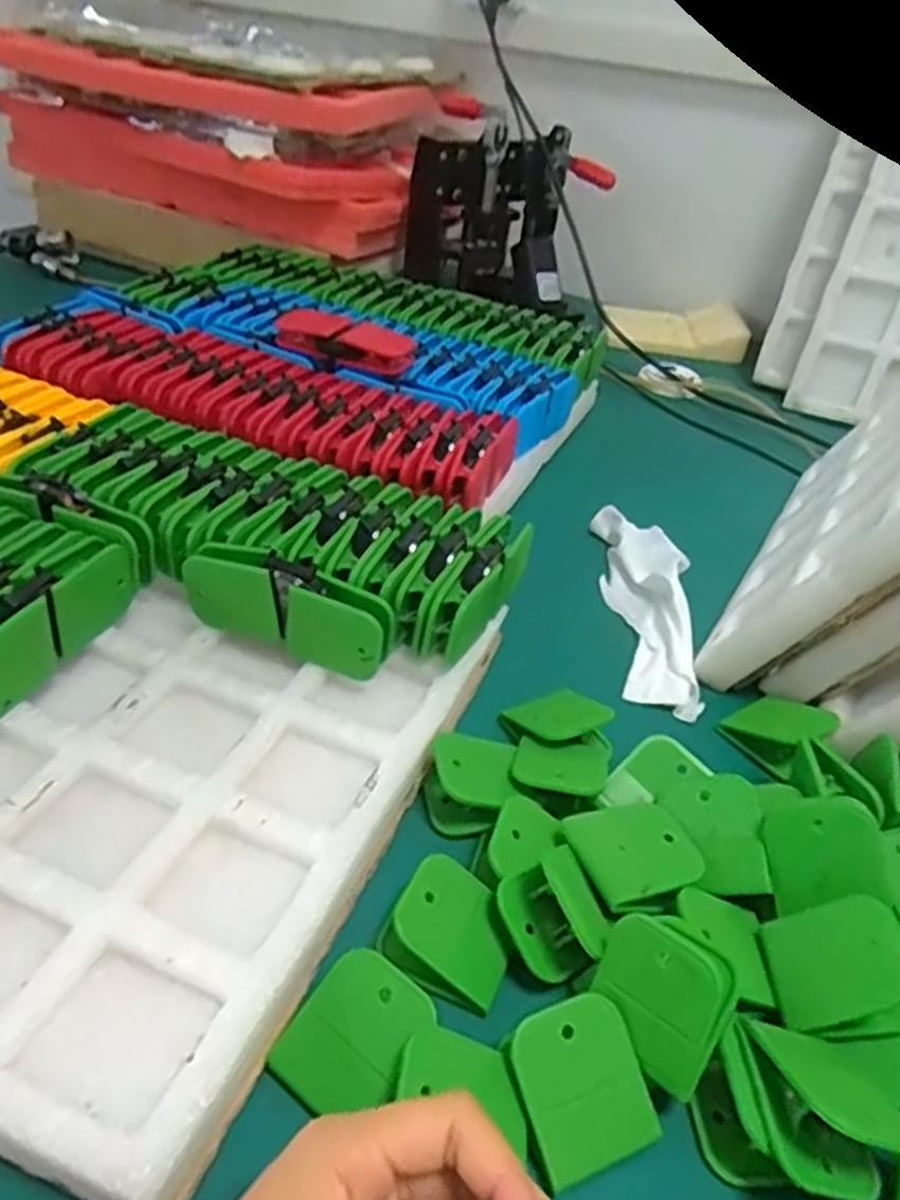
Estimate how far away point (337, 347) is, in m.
0.671
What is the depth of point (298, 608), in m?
0.442
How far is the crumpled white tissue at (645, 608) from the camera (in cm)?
57.6
